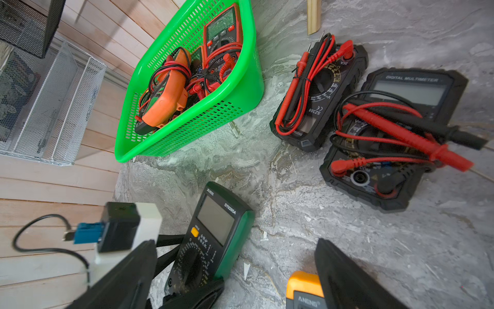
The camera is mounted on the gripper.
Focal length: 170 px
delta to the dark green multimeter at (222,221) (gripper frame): 2.1 cm to the left; 7.9 cm down; 9.3 cm forward.
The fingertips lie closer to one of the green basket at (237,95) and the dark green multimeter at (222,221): the dark green multimeter.
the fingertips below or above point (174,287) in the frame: Above.
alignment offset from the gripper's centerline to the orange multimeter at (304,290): 6.1 cm to the right; 8.9 cm down.
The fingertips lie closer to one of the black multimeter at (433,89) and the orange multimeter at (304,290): the orange multimeter.
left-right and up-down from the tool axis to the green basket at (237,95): 0.2 cm to the left; 4.5 cm up.
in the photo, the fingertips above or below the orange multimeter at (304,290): Above.
